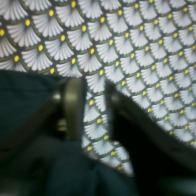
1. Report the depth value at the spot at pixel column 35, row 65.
Roughly 16.1 cm from the viewpoint.
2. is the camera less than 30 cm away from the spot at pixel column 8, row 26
Yes
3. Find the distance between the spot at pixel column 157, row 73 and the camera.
About 22.9 cm.
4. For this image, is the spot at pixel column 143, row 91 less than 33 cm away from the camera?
Yes
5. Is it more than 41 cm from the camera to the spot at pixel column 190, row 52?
No
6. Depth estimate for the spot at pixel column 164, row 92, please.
The depth is 23.9 cm.
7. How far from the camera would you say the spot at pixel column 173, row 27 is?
It's about 22.9 cm away.
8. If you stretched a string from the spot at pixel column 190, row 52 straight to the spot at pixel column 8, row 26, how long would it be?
Estimated: 26.2 cm.
